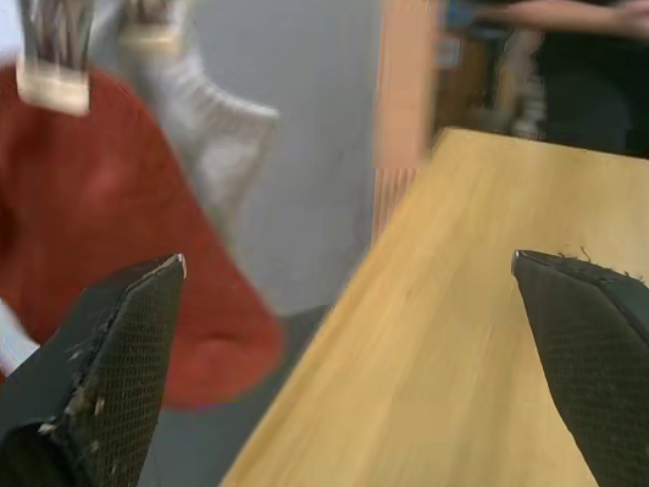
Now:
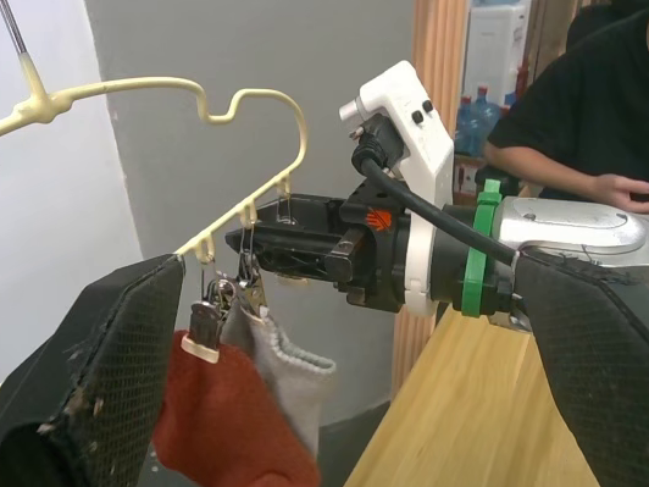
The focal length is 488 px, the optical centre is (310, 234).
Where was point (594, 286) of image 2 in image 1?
on the gripper
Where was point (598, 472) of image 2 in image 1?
on the gripper
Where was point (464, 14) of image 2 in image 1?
out of view
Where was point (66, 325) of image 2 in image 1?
on the gripper
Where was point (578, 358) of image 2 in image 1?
on the gripper
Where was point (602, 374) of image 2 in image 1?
on the gripper
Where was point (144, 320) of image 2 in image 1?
on the gripper
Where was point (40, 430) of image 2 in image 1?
on the gripper
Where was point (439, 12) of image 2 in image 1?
out of view
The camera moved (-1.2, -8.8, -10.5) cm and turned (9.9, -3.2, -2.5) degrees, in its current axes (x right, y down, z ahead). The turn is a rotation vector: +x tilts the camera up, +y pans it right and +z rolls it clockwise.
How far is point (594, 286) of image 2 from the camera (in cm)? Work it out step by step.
In image 1: it moves with the camera, so can't triangulate
Depth ≈ 7.8 cm
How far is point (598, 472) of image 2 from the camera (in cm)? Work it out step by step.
In image 1: it moves with the camera, so can't triangulate
Depth ≈ 7.6 cm
